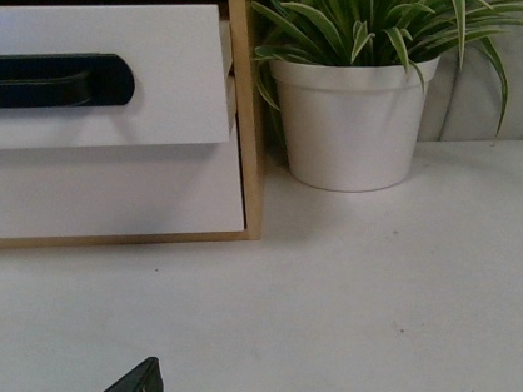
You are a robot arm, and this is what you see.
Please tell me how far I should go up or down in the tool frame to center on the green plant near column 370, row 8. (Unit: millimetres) 40 millimeters up
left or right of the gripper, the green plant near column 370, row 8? Right
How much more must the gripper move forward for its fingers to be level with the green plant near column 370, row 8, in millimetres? Around 430 millimeters
